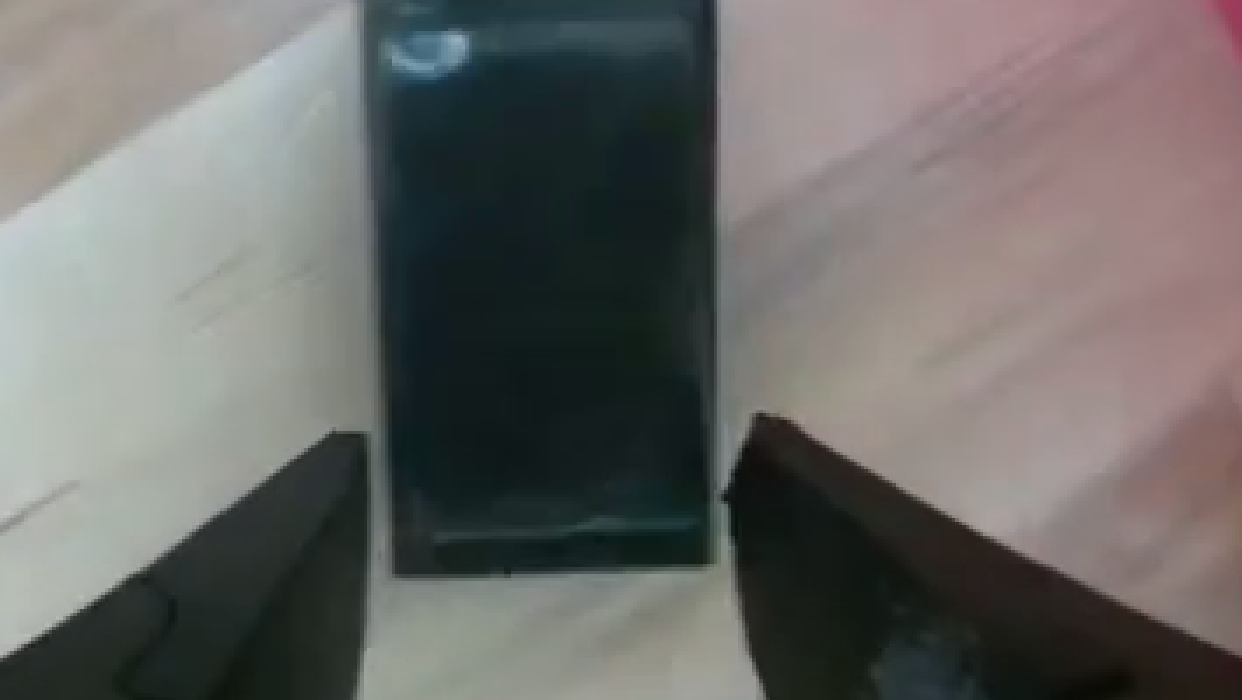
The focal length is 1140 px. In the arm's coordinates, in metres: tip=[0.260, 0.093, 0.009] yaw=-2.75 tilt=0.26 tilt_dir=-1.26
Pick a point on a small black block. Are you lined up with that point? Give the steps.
Small black block: at (540, 271)
Spot straight below the gripper: (555, 468)
Offset right in the picture ≈ -0.001 m
Offset up in the picture ≈ 0.020 m
Picture right, in the arm's axes = (cos(yaw), sin(yaw)) = (cos(-2.75), sin(-2.75)) = (-0.924, -0.382)
Picture up, in the arm's axes = (-sin(yaw), cos(yaw)) = (0.382, -0.924)
Move = offset right × picture right + offset up × picture up = -0.001 × (-0.924, -0.382) + 0.020 × (0.382, -0.924) = (0.009, -0.018) m
Target = tip + move = (0.260, 0.093) + (0.009, -0.018) = (0.269, 0.075) m
Distance to move = √(0.009² + (-0.018)²) = 0.02012 m
Lined up (within 0.02 m)? 0.02012 ≥ 0.02, so no
